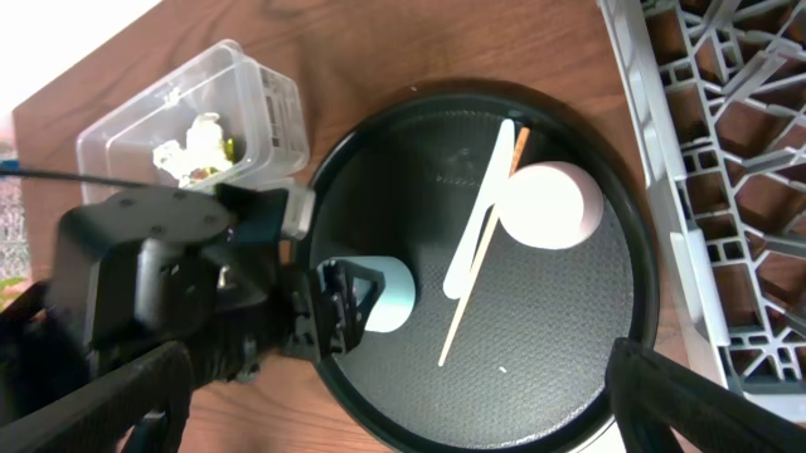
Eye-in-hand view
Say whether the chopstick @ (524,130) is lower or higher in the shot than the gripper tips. Higher
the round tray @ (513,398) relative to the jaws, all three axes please Right 104 mm, then down 230 mm, then forward 204 mm
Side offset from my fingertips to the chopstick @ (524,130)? Right 108 mm
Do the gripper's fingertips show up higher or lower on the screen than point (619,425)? Higher
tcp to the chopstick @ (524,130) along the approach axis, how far Roughly 291 mm
